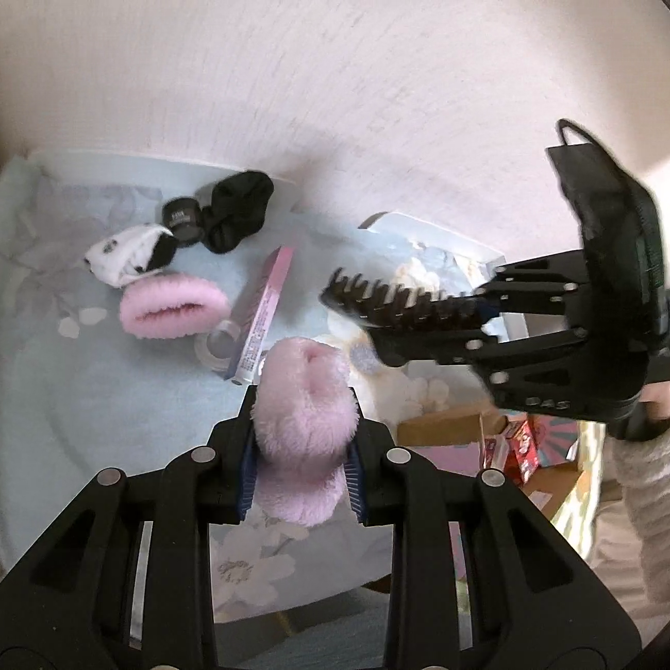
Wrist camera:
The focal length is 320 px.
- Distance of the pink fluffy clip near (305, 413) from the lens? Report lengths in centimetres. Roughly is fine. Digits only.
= 9
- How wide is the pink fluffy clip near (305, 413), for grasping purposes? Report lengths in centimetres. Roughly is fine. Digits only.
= 3
